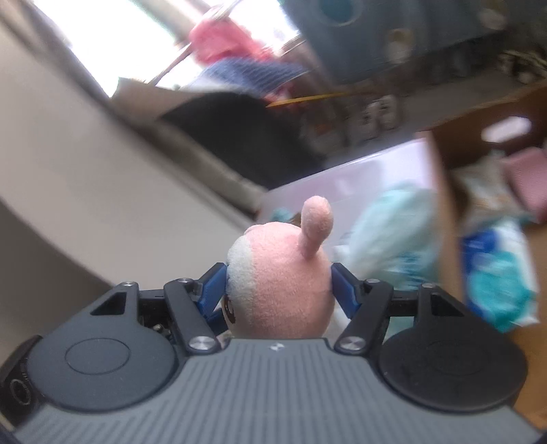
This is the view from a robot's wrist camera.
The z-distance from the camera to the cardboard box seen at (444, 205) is 273 mm.
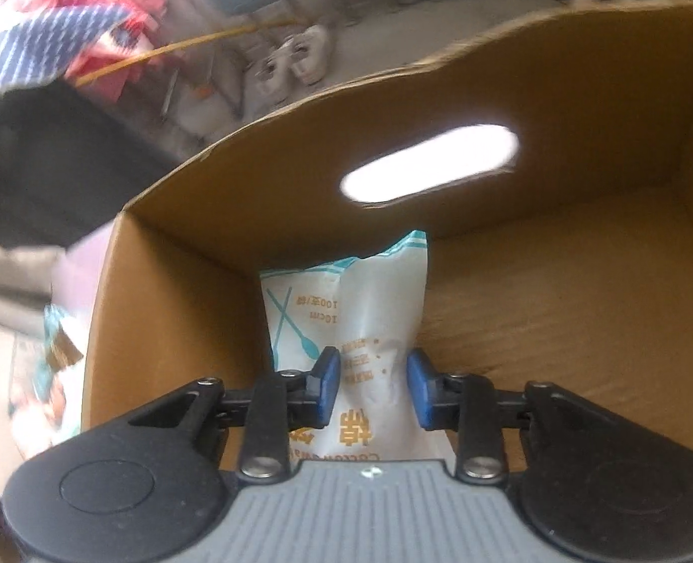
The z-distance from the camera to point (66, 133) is 573 mm.
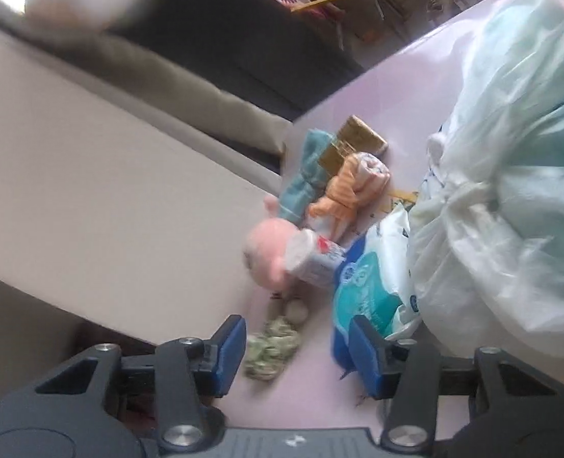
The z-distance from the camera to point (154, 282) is 473 mm.
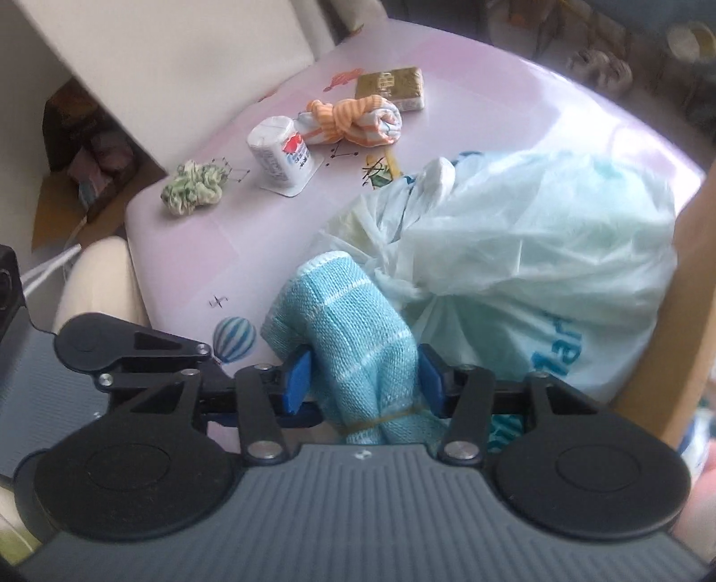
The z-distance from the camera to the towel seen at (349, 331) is 120 mm.
